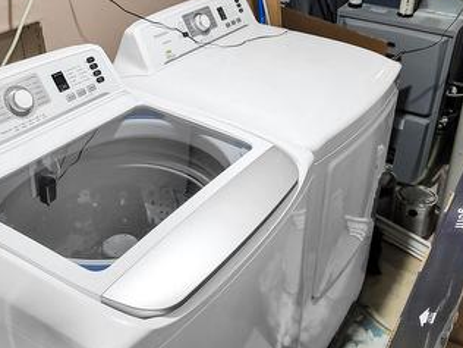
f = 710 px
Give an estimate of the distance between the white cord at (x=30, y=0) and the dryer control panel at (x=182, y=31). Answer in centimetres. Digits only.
44

